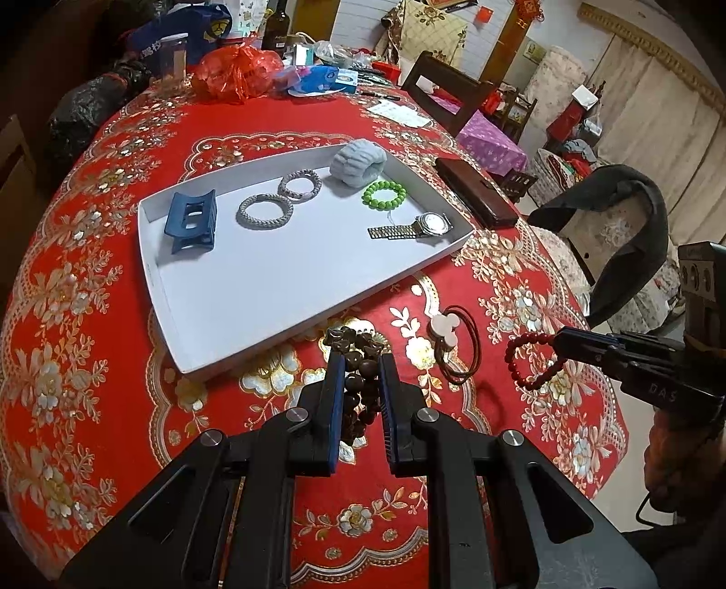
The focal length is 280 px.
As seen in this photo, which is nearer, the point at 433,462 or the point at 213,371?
the point at 433,462

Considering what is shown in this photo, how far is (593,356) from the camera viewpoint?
141mm

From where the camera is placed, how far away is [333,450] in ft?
0.232

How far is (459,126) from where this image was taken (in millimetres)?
648

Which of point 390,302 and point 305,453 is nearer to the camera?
point 305,453

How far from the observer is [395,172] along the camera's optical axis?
1.226 ft

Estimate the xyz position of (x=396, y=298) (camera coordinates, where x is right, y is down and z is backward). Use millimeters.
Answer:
(36, 1, -272)

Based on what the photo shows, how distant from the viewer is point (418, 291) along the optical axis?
28.3cm

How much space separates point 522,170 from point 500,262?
2287mm

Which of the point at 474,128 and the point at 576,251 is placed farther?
the point at 474,128

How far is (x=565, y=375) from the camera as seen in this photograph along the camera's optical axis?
0.274 meters

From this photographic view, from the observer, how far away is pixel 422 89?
7.177ft

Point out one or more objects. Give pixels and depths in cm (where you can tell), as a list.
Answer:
- dark brown bead bracelet [358,389]
- white mouse-shaped charm [442,328]: 25.9 cm
- red plastic bag [236,75]: 41.7 cm
- pale blue scrunchie [358,163]: 31.2 cm
- brown wallet [477,199]: 39.7 cm
- green bead bracelet [385,194]

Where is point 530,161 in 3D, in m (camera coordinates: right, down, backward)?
(1.935, -1.539, -2.458)

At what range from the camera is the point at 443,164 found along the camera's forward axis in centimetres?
43.4

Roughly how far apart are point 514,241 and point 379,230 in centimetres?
23.8

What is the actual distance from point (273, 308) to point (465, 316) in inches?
7.53

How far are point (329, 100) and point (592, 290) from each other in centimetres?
125.1
